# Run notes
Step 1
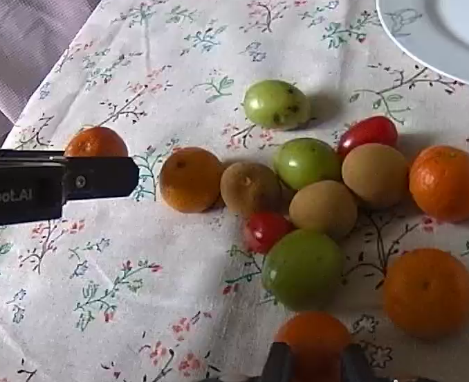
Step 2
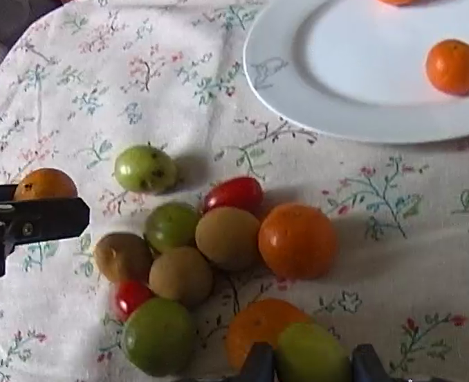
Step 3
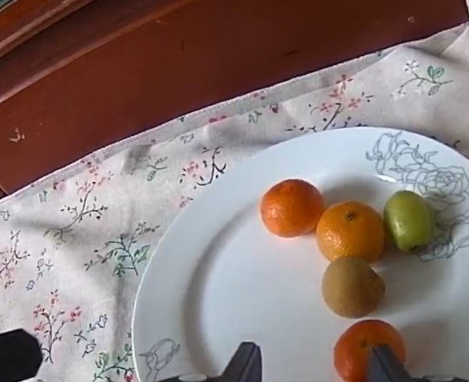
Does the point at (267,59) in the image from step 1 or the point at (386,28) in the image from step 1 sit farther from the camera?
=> point at (267,59) in the image from step 1
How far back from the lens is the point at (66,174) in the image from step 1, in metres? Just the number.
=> 0.169
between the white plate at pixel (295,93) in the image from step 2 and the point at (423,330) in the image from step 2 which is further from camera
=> white plate at pixel (295,93) in the image from step 2
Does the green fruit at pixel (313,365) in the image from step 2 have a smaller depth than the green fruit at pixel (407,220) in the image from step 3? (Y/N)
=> Y
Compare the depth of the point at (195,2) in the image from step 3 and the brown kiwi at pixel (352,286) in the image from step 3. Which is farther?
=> point at (195,2) in the image from step 3
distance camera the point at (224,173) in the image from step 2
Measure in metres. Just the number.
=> 0.278
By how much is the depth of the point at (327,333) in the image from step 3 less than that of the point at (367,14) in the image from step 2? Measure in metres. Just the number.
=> 0.088
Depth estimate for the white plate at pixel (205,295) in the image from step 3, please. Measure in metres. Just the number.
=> 0.282
